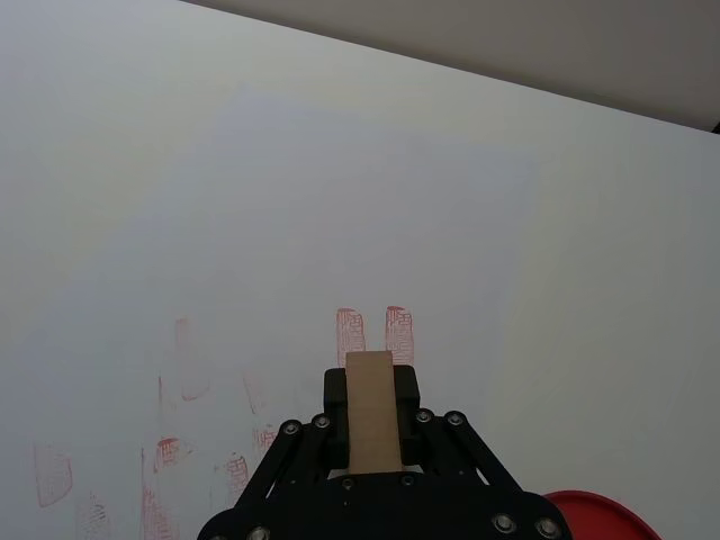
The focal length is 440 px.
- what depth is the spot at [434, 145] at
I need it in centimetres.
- Around 27 cm
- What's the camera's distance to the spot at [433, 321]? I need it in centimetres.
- Around 23 cm
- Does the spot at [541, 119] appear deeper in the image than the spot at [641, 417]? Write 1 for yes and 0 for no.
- 1
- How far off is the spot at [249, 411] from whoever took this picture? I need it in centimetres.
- Around 21 cm
